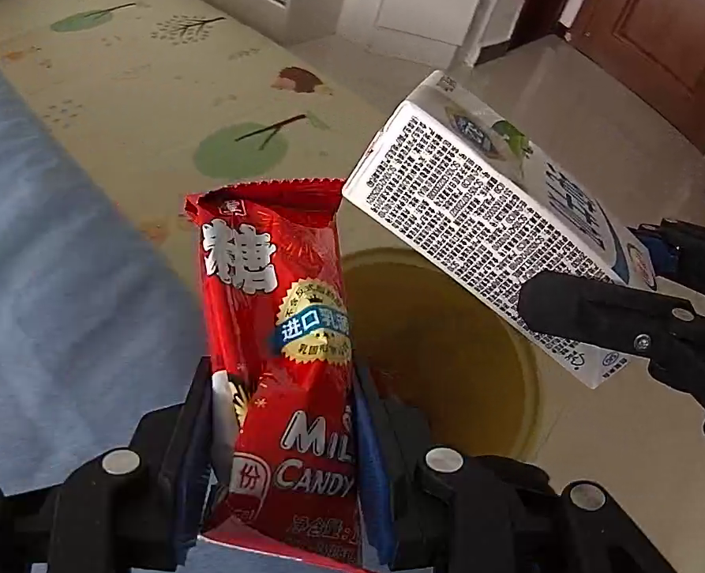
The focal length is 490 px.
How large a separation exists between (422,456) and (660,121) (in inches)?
97.73

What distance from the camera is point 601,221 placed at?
15.0cm

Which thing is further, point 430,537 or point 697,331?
point 697,331

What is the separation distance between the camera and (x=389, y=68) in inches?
52.99

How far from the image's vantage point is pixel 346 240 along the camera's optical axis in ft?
2.945

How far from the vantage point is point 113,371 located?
0.137 m

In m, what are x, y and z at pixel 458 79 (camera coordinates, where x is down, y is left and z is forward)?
(-0.648, -0.354, 1.431)

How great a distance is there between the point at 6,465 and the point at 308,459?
0.092 metres

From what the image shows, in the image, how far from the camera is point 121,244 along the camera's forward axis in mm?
172

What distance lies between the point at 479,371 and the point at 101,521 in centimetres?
56.3

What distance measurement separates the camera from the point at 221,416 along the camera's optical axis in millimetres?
95

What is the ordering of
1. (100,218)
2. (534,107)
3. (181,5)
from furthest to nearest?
(534,107) → (181,5) → (100,218)

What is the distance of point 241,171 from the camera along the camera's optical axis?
92.4cm

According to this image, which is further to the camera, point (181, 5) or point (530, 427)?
point (181, 5)

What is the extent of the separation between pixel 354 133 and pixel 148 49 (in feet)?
1.967

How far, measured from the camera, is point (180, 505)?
0.235ft

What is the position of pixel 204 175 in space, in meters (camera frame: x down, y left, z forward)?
(-0.212, 0.283, 0.887)

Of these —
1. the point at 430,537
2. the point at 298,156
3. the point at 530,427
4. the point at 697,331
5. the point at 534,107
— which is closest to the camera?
the point at 430,537

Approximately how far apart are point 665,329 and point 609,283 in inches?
0.89

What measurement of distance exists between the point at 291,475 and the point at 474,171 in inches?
3.52

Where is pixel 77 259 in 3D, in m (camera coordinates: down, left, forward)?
(-0.009, 0.100, 0.158)

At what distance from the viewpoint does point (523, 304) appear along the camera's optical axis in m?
0.144

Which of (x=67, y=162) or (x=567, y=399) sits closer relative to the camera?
(x=67, y=162)
